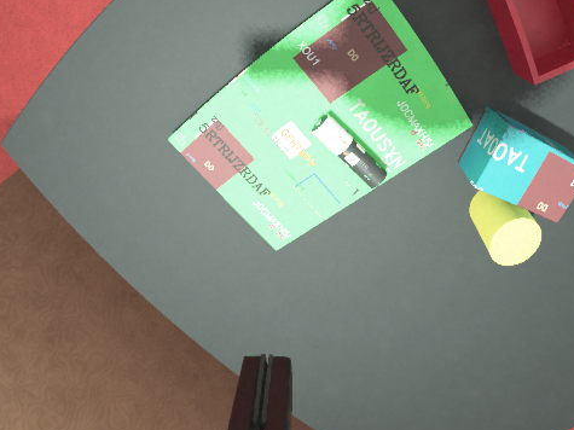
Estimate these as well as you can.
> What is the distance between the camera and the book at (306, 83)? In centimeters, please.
Close to 27.9 centimeters.
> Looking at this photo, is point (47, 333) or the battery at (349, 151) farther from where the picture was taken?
That would be point (47, 333).
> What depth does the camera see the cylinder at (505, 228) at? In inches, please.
Somewhere near 10.8 inches.
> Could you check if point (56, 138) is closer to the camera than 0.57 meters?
yes
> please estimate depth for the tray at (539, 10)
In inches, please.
Close to 9.1 inches.
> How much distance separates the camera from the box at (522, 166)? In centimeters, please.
It's about 25.6 centimeters away.
